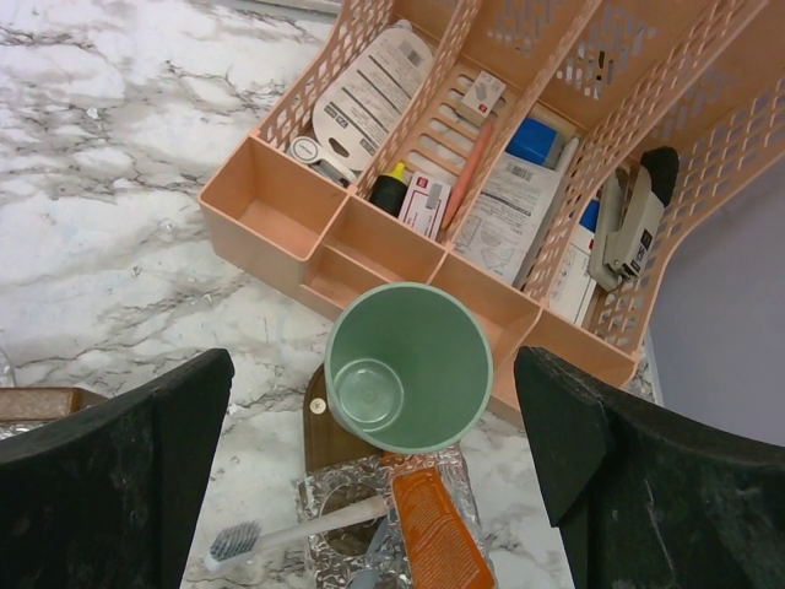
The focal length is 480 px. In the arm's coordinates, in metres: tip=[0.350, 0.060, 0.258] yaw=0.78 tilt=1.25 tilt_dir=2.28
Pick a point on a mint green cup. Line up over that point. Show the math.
Mint green cup: pixel (407, 362)
Going straight down, the gripper lands at: (339, 400)
Error right in the picture ≈ 0.058 m
Error up in the picture ≈ 0.042 m
Picture right, in the arm's axes = (cos(yaw), sin(yaw)) = (cos(0.78), sin(0.78)) = (0.711, 0.703)
Picture up, in the arm's axes = (-sin(yaw), cos(yaw)) = (-0.703, 0.711)
Move = error right × picture right + error up × picture up = 0.058 × (0.711, 0.703) + 0.042 × (-0.703, 0.711) = (0.012, 0.071) m
New position = tip + move = (0.350, 0.060) + (0.012, 0.071) = (0.362, 0.131) m
Length of the move = √(0.012² + 0.071²) = 0.072 m
Already lined up (within 0.02 m)? 0.072 ≥ 0.02, so no
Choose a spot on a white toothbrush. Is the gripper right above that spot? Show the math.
White toothbrush: pixel (238, 542)
Going straight down, the gripper lands at: (339, 400)
Error right in the picture ≈ -0.040 m
Error up in the picture ≈ -0.060 m
Picture right, in the arm's axes = (cos(yaw), sin(yaw)) = (cos(0.78), sin(0.78)) = (0.711, 0.703)
Picture up, in the arm's axes = (-sin(yaw), cos(yaw)) = (-0.703, 0.711)
Move = error right × picture right + error up × picture up = -0.040 × (0.711, 0.703) + (-0.060) × (-0.703, 0.711) = (0.014, -0.071) m
New position = tip + move = (0.350, 0.060) + (0.014, -0.071) = (0.364, -0.011) m
Length of the move = √(0.014² + (-0.071)²) = 0.072 m
Lined up (within 0.02 m)? 0.072 ≥ 0.02, so no
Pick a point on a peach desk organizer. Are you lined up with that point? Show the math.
Peach desk organizer: pixel (647, 74)
Going straight down, the gripper lands at: (339, 400)
Error right in the picture ≈ 0.265 m
Error up in the picture ≈ 0.293 m
Picture right, in the arm's axes = (cos(yaw), sin(yaw)) = (cos(0.78), sin(0.78)) = (0.711, 0.703)
Picture up, in the arm's axes = (-sin(yaw), cos(yaw)) = (-0.703, 0.711)
Move = error right × picture right + error up × picture up = 0.265 × (0.711, 0.703) + 0.293 × (-0.703, 0.711) = (-0.018, 0.395) m
New position = tip + move = (0.350, 0.060) + (-0.018, 0.395) = (0.332, 0.455) m
Length of the move = √((-0.018)² + 0.395²) = 0.395 m
Lined up (within 0.02 m)? 0.395 ≥ 0.02, so no
